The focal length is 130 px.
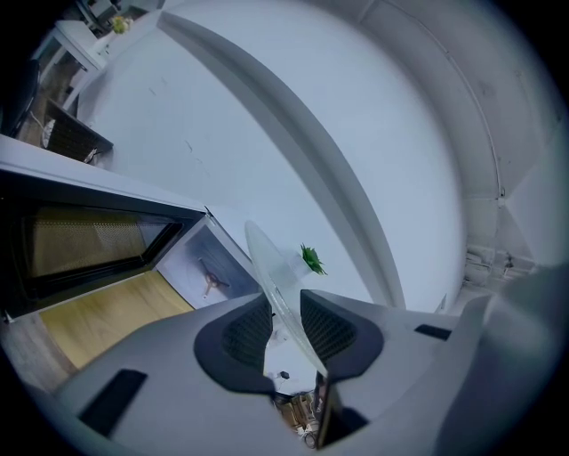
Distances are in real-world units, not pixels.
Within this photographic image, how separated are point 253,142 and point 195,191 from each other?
35.7 cm

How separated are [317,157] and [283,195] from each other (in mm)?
273

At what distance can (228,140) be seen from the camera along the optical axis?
547mm

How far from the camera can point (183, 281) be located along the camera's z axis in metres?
0.320

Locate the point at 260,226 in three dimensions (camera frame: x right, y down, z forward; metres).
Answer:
(-0.116, -0.004, 0.619)

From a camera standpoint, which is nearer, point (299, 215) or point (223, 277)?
point (223, 277)

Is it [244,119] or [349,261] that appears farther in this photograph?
[349,261]

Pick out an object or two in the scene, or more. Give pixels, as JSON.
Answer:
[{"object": "glass", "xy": [266, 266]}]

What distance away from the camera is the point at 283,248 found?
65.0 cm

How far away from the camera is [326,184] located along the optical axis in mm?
656

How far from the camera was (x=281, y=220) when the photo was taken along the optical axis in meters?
0.634

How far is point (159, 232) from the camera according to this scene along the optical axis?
0.716 feet

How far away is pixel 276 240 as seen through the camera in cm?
63.9

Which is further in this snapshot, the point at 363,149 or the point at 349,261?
the point at 349,261

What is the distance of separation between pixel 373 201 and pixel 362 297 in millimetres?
659

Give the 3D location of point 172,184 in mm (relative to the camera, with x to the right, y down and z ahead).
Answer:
(-537, -205, 519)

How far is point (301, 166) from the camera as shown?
0.624 meters

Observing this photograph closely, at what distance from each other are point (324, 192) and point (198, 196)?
0.614 meters
